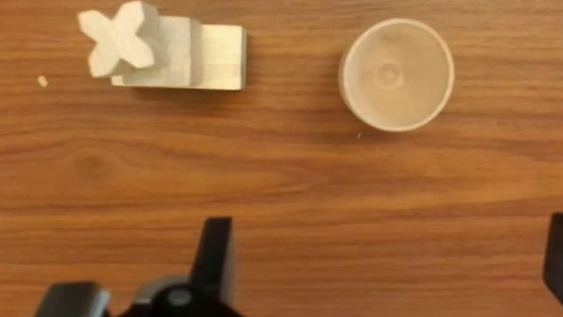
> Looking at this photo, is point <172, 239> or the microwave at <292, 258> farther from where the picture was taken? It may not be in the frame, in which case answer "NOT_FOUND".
NOT_FOUND
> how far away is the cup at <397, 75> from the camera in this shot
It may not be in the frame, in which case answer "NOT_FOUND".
294 mm
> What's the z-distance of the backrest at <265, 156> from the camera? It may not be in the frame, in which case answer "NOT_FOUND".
NOT_FOUND
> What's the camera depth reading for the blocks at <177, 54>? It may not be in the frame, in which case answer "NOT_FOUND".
244 mm
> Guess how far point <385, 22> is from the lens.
290 mm
